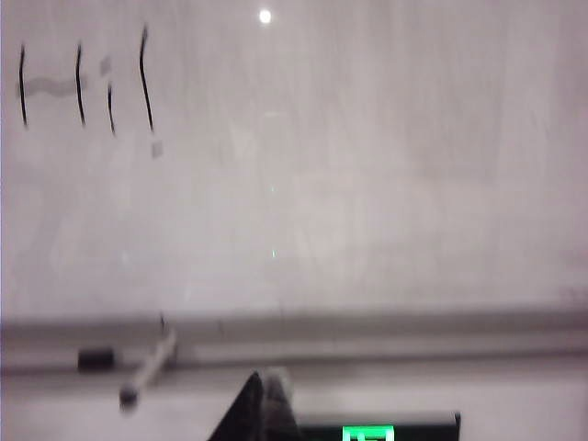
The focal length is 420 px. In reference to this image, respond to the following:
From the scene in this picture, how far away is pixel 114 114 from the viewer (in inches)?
16.29

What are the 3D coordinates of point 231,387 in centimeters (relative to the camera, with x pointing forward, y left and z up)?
(42.3, 6.8, -17.0)

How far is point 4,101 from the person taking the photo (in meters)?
0.410

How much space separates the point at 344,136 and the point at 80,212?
0.285 meters

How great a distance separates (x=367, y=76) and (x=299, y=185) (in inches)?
4.94

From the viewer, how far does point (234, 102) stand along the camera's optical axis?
41.1 cm

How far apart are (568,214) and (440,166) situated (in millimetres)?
148

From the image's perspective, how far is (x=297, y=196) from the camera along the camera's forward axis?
0.435m

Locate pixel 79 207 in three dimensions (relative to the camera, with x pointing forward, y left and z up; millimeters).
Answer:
(437, 229, 12)

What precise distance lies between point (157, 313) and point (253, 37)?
309mm

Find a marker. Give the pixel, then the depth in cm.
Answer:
(148, 366), 39.0 cm

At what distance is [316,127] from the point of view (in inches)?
16.44

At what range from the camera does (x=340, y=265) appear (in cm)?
45.6

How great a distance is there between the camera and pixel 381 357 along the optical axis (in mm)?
439

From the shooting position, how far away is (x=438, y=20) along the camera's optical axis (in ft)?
1.295
